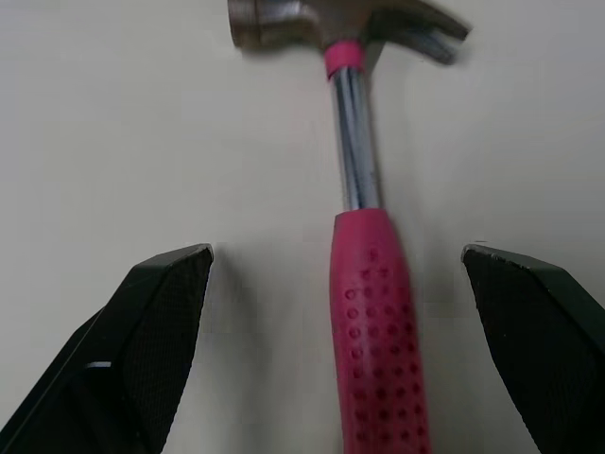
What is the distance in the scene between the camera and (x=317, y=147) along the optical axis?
0.377ft

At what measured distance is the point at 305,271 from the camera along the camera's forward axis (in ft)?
0.349

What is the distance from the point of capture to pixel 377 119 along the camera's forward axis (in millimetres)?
115

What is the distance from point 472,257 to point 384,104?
0.055 meters

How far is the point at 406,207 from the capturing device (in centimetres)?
10.9

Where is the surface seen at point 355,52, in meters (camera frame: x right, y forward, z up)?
(0.016, 0.114, 0.054)

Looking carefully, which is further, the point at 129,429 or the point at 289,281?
the point at 289,281

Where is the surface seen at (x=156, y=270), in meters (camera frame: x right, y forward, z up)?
(-0.029, 0.072, -0.008)

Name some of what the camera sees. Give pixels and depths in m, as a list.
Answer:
- hammer (372, 331): 0.090 m

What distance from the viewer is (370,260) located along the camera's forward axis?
0.309ft

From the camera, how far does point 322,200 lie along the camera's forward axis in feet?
0.364

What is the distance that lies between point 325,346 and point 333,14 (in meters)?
0.099

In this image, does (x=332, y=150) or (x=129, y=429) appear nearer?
(x=129, y=429)

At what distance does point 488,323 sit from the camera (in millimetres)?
83

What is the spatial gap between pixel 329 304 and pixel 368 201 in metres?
0.031

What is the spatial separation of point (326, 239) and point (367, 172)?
23 millimetres

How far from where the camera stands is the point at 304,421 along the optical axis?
9.8cm
